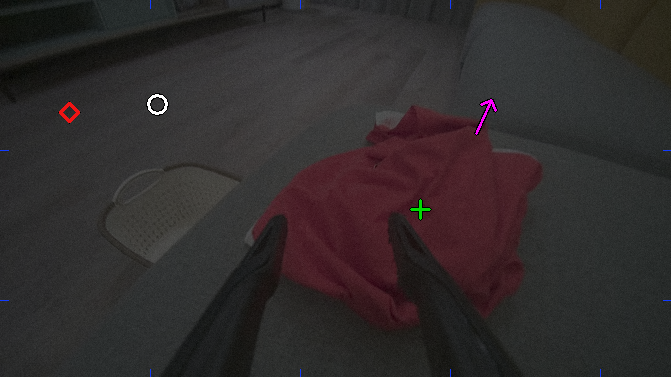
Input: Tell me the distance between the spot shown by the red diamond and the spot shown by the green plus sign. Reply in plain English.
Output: Best guess: 1500 millimeters.
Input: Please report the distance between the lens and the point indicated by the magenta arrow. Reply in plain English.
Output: It's 519 millimeters away.
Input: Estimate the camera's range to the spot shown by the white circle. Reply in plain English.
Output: Around 1100 millimeters.
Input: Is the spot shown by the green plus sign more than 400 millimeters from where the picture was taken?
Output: no
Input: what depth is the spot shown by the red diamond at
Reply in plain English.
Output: The spot shown by the red diamond sits about 1017 millimeters away.
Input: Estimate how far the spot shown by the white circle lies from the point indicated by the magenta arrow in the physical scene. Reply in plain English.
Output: I'd say 1268 millimeters.
